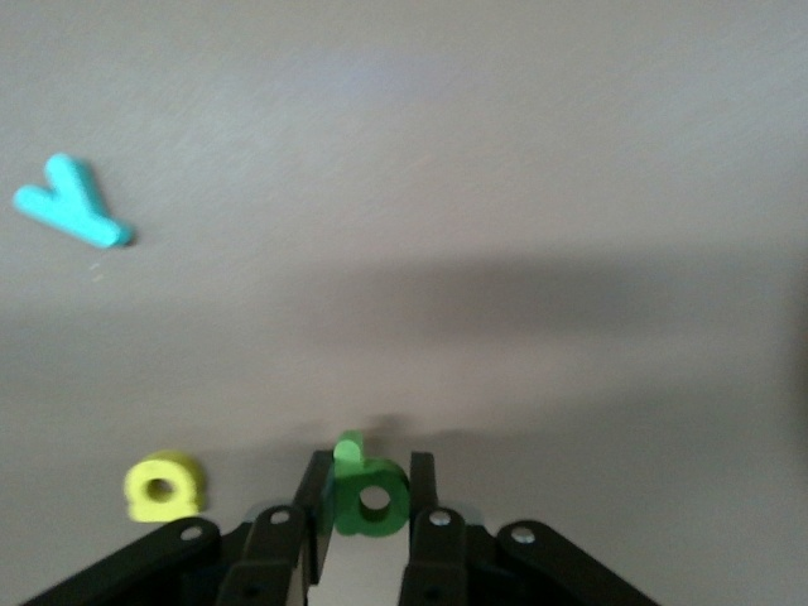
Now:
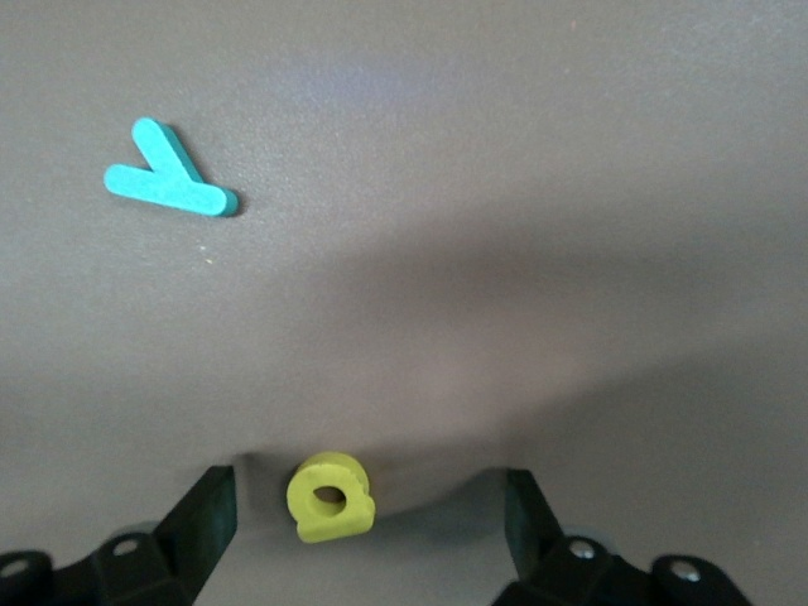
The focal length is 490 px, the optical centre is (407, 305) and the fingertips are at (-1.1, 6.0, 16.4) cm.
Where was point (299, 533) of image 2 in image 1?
[129, 512]
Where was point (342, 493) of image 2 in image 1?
[172, 486]
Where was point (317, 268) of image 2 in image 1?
[193, 298]
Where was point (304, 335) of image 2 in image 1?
[169, 351]
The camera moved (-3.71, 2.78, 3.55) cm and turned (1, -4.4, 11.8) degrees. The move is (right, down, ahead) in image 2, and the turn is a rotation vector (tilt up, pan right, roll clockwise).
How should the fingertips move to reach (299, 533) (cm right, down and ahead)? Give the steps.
In image 1: (129, 512)
Lens distortion: small
Without the rotation = (129, 512) rotated by (-1, 4.4, -11.8) degrees = (221, 562)
Disparity in x = 221 − 299 = -78 px
Pixels from centre = 221 − 407 = -186 px
Depth = (focal length × move right − pixels from centre × move ahead) / disparity = (490 × (-3.71) − (-186) × 3.55) / (-78) = (-1817.9 − (-660.3)) / (-78) = -1157.6 / (-78) = 14.8 cm
Right of the camera = (x − centre x) × depth / focal length = (299 − 407) × 14.8 / 490 = -3.3 cm
Down from the camera = (y − centre y) × depth / focal length = (533 − 305) × 14.8 / 490 = 6.9 cm
From the fingertips = (right, down, depth) − fingertips = (-3.3, 6.9, 14.8) − (-1.1, 6.0, 16.4) = (-2.2, 0.9, -1.6) cm
Between the fingers? maybe
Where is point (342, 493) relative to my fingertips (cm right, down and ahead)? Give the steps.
In image 1: (172, 486)
Lens distortion: small
Without the rotation = (172, 486) rotated by (-1, 4.4, -11.8) degrees = (256, 530)
Disparity in x = 256 − 342 = -86 px
Pixels from centre = 256 − 407 = -151 px
Depth = (focal length × move right − pixels from centre × move ahead) / disparity = (490 × (-3.71) − (-151) × 3.55) / (-86) = (-1817.9 − (-536.05)) / (-86) = -1281.85 / (-86) = 14.9 cm
Right of the camera = (x − centre x) × depth / focal length = (342 − 407) × 14.9 / 490 = -2.0 cm
Down from the camera = (y − centre y) × depth / focal length = (493 − 305) × 14.9 / 490 = 5.7 cm
From the fingertips = (right, down, depth) − fingertips = (-2.0, 5.7, 14.9) − (-1.1, 6.0, 16.4) = (-0.9, -0.3, -1.5) cm
Between the fingers? yes
